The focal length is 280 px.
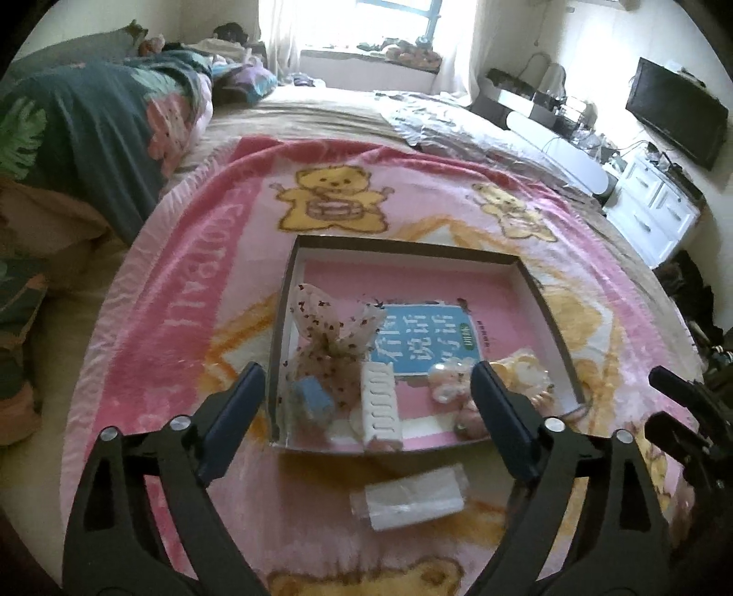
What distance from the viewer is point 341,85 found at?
2079 millimetres

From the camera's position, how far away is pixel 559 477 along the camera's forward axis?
4.6cm

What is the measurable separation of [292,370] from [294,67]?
2.618m

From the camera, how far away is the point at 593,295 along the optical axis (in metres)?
0.395

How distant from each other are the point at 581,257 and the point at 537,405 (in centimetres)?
42.5

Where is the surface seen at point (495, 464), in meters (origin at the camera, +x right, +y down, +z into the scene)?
(0.117, 0.156, 0.202)

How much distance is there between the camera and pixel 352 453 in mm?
171

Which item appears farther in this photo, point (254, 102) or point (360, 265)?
point (254, 102)

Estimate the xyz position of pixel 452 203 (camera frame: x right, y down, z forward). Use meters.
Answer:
(0.162, -0.166, 0.494)

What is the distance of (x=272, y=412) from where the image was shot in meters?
0.183

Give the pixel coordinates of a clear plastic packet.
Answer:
[410, 498]

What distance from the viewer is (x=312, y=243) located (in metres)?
0.318

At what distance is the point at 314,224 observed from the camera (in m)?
0.388

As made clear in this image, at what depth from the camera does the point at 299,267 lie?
313 millimetres

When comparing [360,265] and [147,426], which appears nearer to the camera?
[147,426]

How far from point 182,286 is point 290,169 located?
0.316 m

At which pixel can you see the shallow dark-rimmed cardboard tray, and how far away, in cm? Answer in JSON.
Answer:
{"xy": [403, 245], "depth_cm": 33.3}

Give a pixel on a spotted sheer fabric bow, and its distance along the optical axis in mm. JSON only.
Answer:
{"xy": [335, 335], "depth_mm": 231}

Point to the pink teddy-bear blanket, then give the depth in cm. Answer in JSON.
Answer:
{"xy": [193, 294], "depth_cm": 27.9}

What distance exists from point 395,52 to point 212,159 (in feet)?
8.209

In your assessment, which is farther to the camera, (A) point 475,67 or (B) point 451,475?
(A) point 475,67
